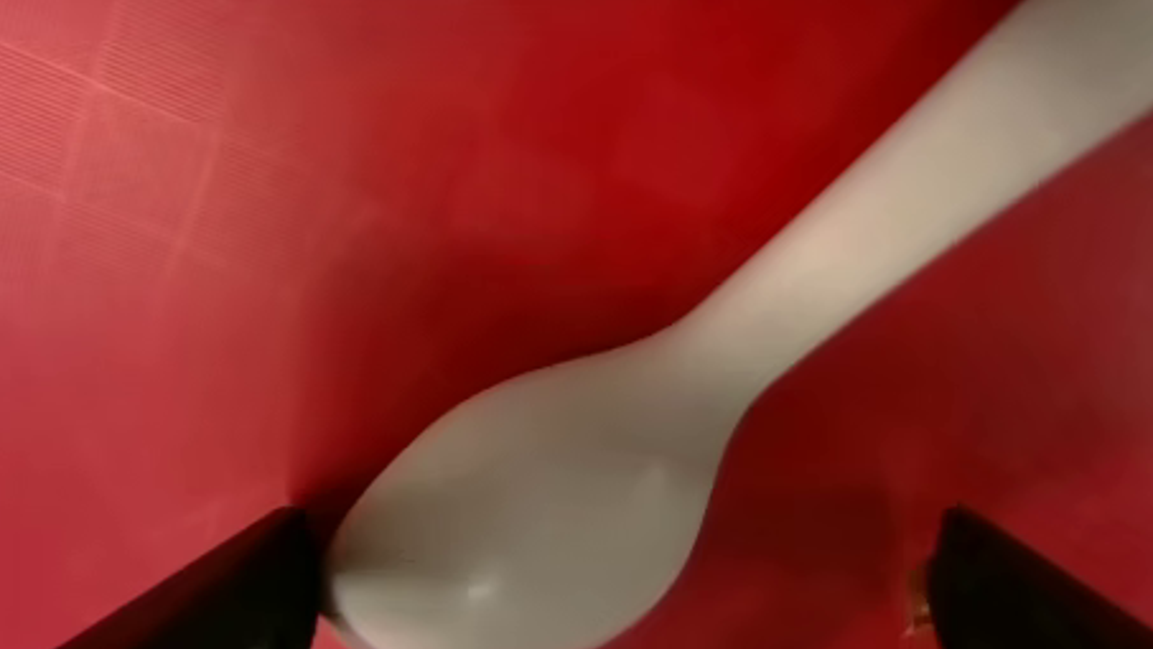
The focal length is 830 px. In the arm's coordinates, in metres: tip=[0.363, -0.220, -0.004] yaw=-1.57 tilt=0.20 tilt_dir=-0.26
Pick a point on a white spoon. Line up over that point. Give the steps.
White spoon: at (515, 535)
Where the gripper would land: (623, 549)
Gap right in the picture ≈ -0.012 m
Gap up in the picture ≈ 0.004 m
Picture right, in the arm's axes = (cos(yaw), sin(yaw)) = (cos(-1.57), sin(-1.57)) = (0.001, -1.000)
Picture up, in the arm's axes = (-sin(yaw), cos(yaw)) = (1.000, 0.001)
Move = gap right × picture right + gap up × picture up = -0.012 × (0.001, -1.000) + 0.004 × (1.000, 0.001) = (0.004, 0.012) m
Goal = tip + move = (0.363, -0.220) + (0.004, 0.012) = (0.367, -0.208) m
Distance to move = √(0.004² + 0.012²) = 0.013 m
Lined up before moving (within 0.02 m)? 0.013 < 0.02, so yes
